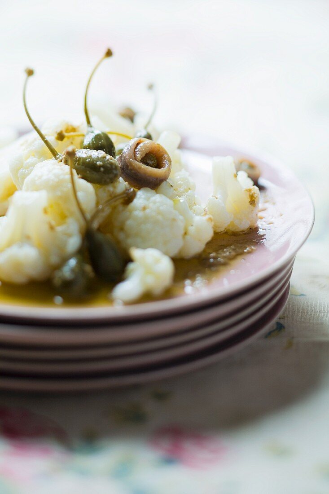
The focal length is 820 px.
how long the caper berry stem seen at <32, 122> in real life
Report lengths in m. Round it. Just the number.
0.04
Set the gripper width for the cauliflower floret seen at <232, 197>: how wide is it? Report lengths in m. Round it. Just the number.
0.02
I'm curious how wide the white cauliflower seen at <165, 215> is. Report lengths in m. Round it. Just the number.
0.04
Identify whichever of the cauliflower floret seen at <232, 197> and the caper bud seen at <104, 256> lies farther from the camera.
cauliflower floret
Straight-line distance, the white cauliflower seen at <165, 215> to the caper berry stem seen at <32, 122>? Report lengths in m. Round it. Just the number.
0.07
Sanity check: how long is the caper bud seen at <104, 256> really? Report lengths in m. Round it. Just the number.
0.02
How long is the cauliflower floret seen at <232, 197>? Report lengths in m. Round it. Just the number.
0.03
